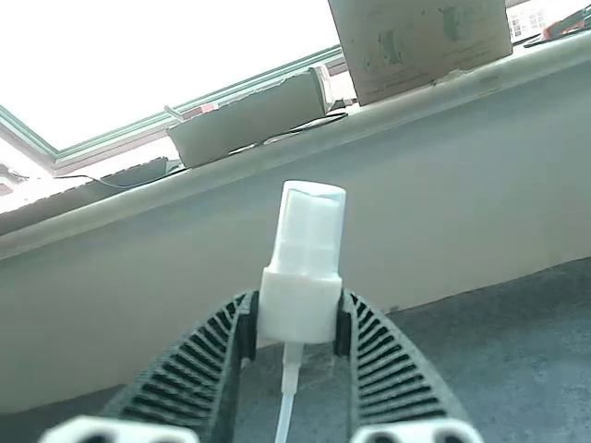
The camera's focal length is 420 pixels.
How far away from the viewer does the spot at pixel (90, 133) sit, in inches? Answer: 38 in
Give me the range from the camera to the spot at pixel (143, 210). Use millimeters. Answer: 506 mm
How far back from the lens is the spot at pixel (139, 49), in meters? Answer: 0.87 m
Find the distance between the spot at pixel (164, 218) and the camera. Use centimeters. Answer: 53 cm
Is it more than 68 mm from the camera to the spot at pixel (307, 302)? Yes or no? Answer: yes
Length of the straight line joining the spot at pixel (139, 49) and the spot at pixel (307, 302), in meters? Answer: 0.91 m
